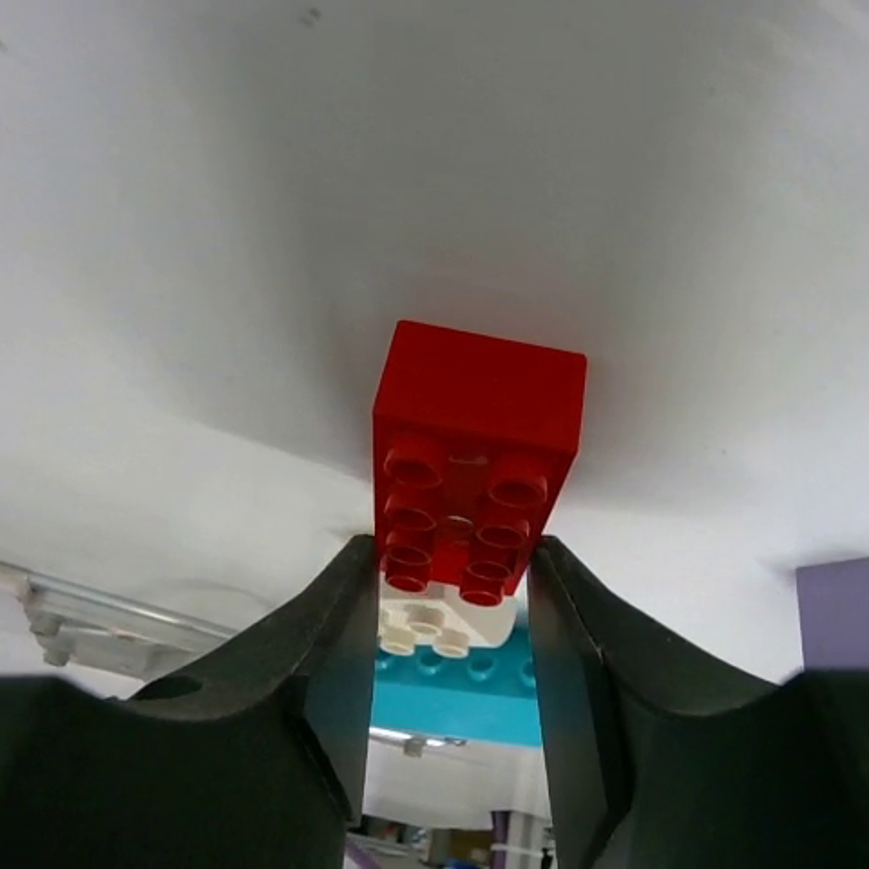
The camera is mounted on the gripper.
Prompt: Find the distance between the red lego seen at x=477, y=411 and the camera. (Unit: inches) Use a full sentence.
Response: The red lego seen at x=477, y=411 appears at a camera distance of 4.2 in.

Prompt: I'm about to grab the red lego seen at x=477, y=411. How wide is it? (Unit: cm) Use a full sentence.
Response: The red lego seen at x=477, y=411 has a width of 3.0 cm.

